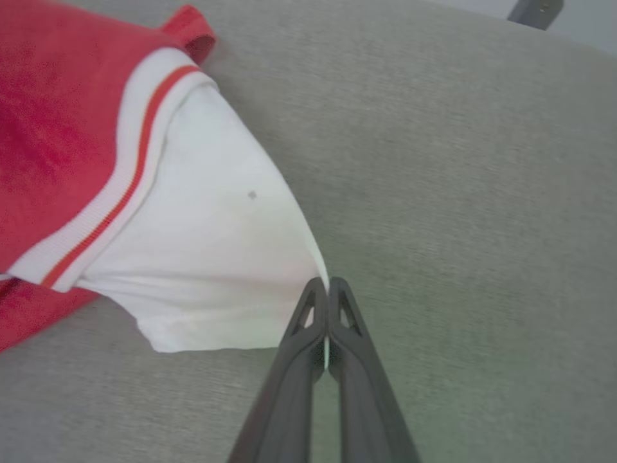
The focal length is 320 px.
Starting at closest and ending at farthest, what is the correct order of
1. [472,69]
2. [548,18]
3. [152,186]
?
1. [152,186]
2. [472,69]
3. [548,18]

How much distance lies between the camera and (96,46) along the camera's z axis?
0.15 metres

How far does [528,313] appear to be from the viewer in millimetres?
162

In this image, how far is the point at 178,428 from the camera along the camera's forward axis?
0.14 m

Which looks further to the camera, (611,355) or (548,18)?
(548,18)

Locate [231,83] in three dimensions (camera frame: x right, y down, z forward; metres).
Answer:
(-0.051, -0.099, 0.223)

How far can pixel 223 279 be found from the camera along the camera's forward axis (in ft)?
0.44

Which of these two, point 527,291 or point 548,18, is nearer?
point 527,291

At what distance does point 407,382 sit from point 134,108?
0.18 meters

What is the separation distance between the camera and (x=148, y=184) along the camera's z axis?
14.0 cm

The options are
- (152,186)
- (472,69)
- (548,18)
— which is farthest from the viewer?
(548,18)

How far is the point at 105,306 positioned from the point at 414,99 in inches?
8.74

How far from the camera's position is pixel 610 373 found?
0.15 metres

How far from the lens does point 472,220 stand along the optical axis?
18.1cm

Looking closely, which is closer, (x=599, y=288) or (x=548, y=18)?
(x=599, y=288)

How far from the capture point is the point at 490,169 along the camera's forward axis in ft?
0.64

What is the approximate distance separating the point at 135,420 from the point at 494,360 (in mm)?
180

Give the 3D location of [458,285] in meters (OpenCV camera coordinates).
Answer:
(0.082, 0.029, 0.167)

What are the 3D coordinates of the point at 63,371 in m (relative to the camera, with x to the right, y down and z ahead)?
(-0.120, 0.069, 0.153)

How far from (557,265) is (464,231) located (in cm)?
5.6

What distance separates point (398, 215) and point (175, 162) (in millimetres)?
119

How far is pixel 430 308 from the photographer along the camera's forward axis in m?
0.16
